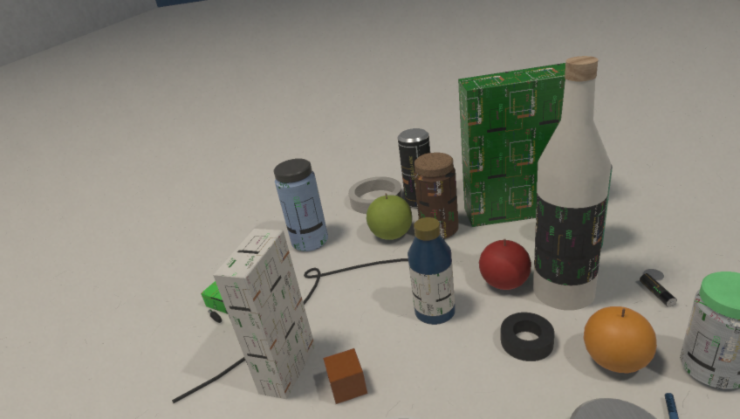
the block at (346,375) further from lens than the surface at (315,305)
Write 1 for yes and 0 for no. 0
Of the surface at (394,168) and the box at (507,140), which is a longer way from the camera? the surface at (394,168)
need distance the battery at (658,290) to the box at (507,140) 0.280 meters
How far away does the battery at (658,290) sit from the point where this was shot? 0.604 meters
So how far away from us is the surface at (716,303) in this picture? 0.453 meters
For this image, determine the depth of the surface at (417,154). 0.816 meters
